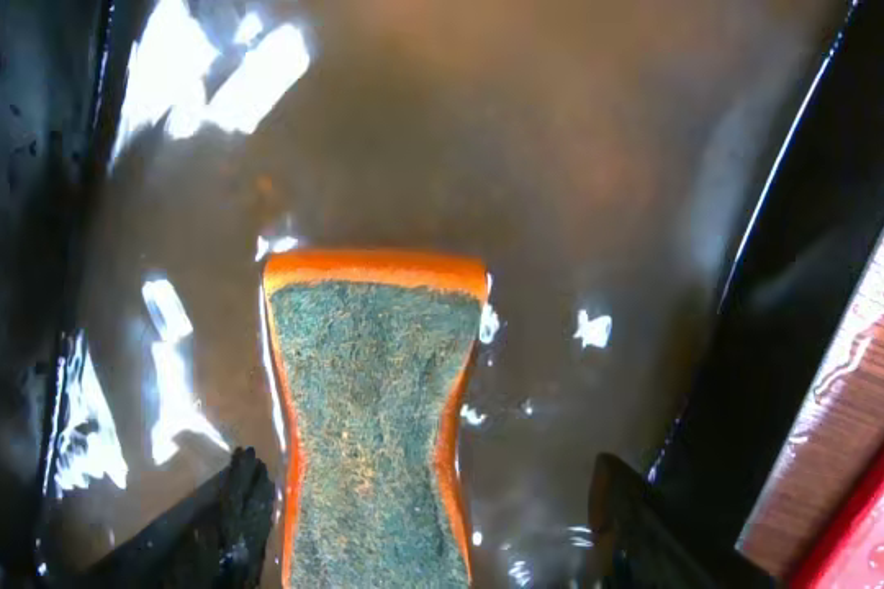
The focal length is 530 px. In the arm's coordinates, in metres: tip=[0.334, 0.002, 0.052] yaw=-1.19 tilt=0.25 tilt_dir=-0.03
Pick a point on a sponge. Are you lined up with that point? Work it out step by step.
Sponge: at (372, 310)
Spot straight below the gripper: (406, 366)
Gap right in the image ~ -0.009 m
Gap up in the image ~ 0.025 m
Image right, in the arm's axes = (cos(yaw), sin(yaw)) = (cos(-1.19), sin(-1.19)) = (0.372, -0.928)
Image up, in the arm's axes = (-sin(yaw), cos(yaw)) = (0.928, 0.372)
Move = gap right * image right + gap up * image up = -0.009 * (0.372, -0.928) + 0.025 * (0.928, 0.372) = (0.020, 0.018) m
Target = tip + move = (0.334, 0.002) + (0.020, 0.018) = (0.354, 0.020) m
Length of the move = sqrt(0.020**2 + 0.018**2) = 0.027 m
Lined up (within 0.02 m)? 0.027 >= 0.02, so no
